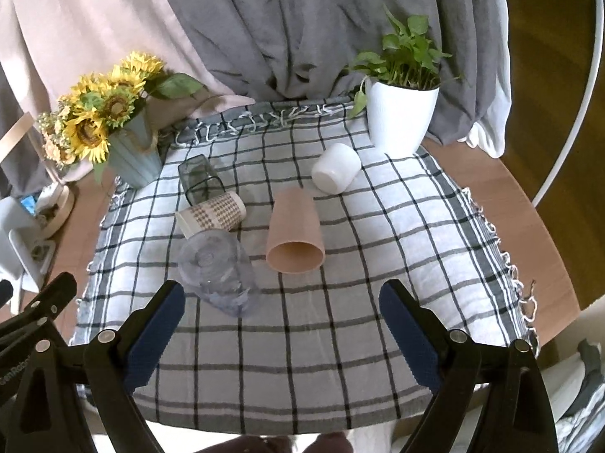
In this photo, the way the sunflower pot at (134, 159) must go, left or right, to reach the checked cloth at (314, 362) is right.
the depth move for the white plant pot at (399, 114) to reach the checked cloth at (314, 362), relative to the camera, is closer
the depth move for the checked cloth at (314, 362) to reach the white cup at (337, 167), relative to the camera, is farther
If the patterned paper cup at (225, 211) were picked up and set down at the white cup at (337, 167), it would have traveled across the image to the right.
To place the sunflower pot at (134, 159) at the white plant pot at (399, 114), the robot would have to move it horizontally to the right in the image.
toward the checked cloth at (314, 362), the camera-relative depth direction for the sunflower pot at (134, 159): closer
